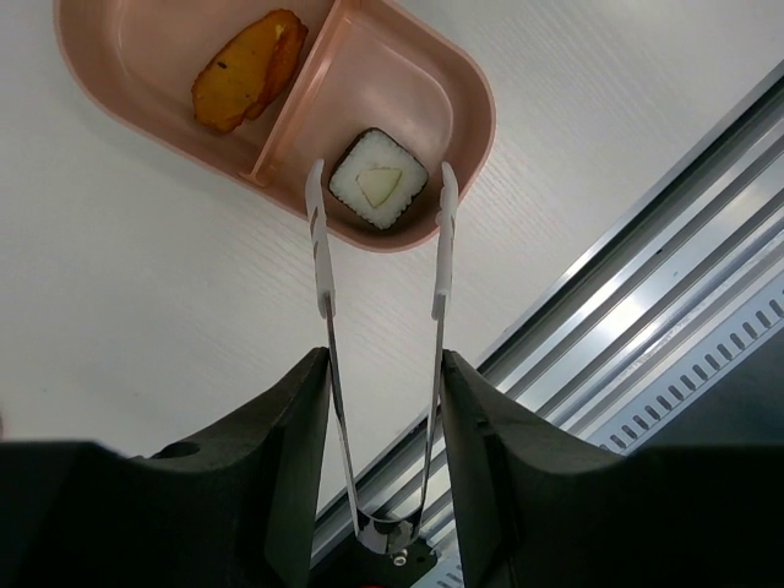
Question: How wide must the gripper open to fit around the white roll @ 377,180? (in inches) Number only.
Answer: 1.6

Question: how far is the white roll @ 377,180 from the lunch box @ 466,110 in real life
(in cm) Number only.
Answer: 5.9

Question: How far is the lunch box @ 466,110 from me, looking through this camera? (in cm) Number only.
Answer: 24.6

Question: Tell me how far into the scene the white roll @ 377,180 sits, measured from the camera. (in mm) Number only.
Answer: 242

